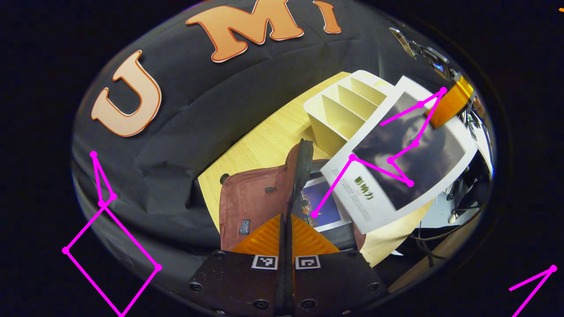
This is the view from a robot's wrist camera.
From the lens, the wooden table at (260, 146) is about 0.577 m away.
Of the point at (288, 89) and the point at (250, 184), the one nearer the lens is the point at (250, 184).
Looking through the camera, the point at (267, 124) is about 0.623 m away.
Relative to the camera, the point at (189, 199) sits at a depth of 0.505 m.
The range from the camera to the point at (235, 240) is 0.279 m.
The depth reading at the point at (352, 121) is 0.347 m.
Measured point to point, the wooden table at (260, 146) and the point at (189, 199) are 0.417 m apart.
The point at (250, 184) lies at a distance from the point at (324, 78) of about 0.764 m.
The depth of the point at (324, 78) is 0.661 m.
